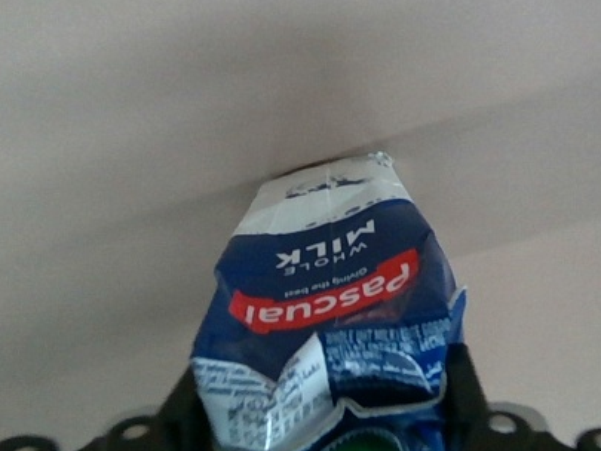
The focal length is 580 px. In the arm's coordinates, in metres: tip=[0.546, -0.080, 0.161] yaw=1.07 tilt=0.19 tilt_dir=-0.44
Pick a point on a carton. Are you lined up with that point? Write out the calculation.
Carton: at (333, 313)
Going straight down, the gripper lands at: (333, 368)
Offset right in the image ~ 0.000 m
Offset up in the image ~ 0.021 m
Image right, in the arm's axes = (cos(yaw), sin(yaw)) = (cos(1.07), sin(1.07)) = (0.480, 0.877)
Image up, in the arm's axes = (-sin(yaw), cos(yaw)) = (-0.877, 0.480)
Move = offset right * image right + offset up * image up = 0.000 * (0.480, 0.877) + 0.021 * (-0.877, 0.480) = (-0.018, 0.010) m
Target = tip + move = (0.546, -0.080) + (-0.018, 0.010) = (0.528, -0.070) m
Length of the move = sqrt((-0.018)**2 + 0.010**2) = 0.021 m
Lined up (within 0.02 m)? 0.021 >= 0.02, so no
